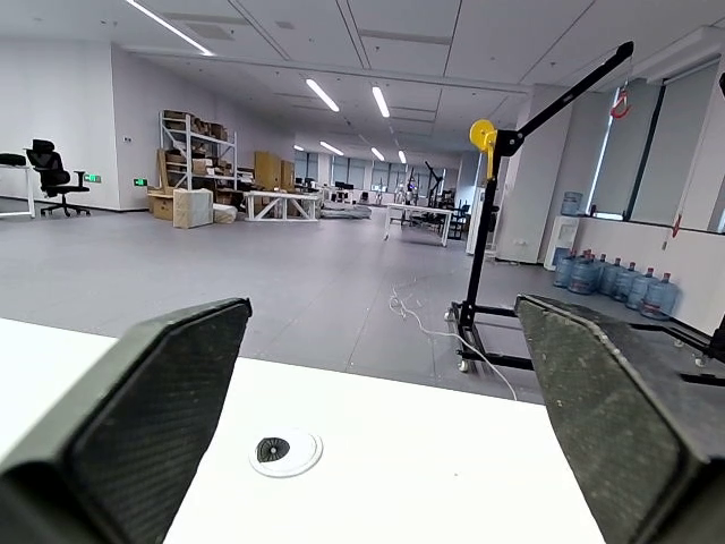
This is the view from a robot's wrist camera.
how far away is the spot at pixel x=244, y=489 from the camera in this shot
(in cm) approx. 25.1 cm
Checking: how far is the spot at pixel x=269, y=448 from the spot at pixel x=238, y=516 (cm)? approx. 6.2 cm
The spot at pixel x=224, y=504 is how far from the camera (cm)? approx. 23.7 cm
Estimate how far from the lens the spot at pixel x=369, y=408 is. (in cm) approx. 35.8 cm
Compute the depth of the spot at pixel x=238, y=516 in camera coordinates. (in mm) approx. 231 mm
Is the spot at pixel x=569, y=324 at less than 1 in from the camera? nope
